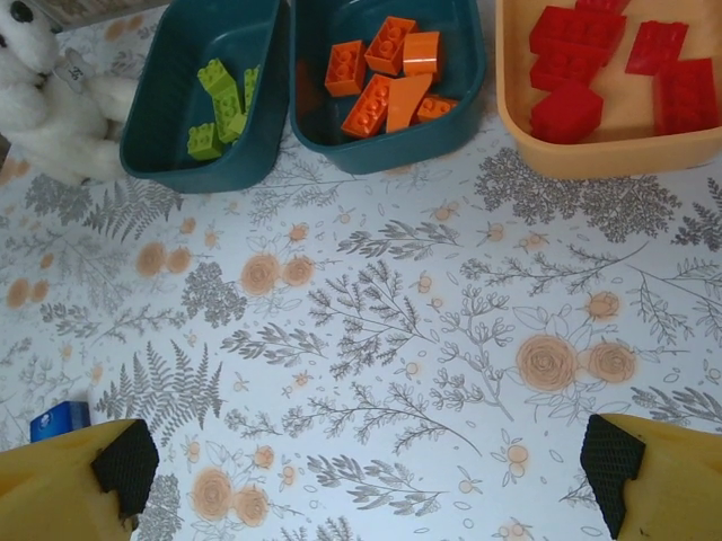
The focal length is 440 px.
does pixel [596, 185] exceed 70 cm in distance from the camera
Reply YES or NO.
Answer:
NO.
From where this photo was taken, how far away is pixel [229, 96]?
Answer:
About 48.6 cm.
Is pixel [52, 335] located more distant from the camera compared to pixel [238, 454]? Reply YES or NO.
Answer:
YES.
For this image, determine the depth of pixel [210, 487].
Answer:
About 37.2 cm.
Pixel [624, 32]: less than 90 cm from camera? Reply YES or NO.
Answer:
YES.
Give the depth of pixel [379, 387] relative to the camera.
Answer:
About 34.5 cm.
